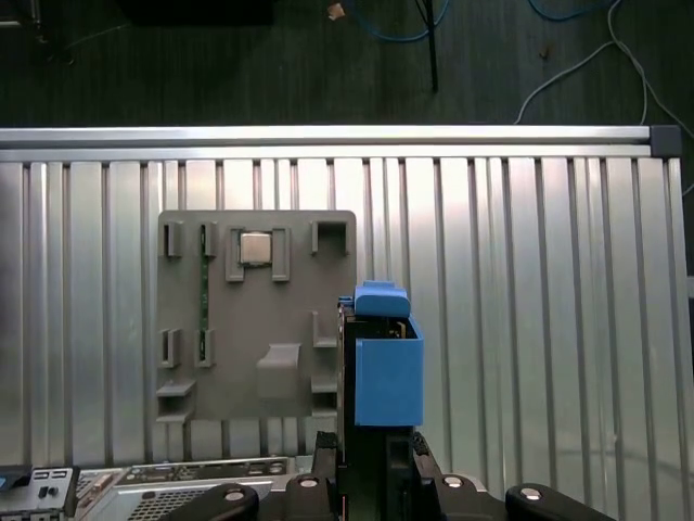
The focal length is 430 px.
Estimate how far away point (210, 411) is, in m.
0.438
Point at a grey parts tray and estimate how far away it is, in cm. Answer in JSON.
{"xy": [252, 282], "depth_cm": 44.5}
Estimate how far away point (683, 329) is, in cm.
48.9
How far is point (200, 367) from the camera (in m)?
0.437
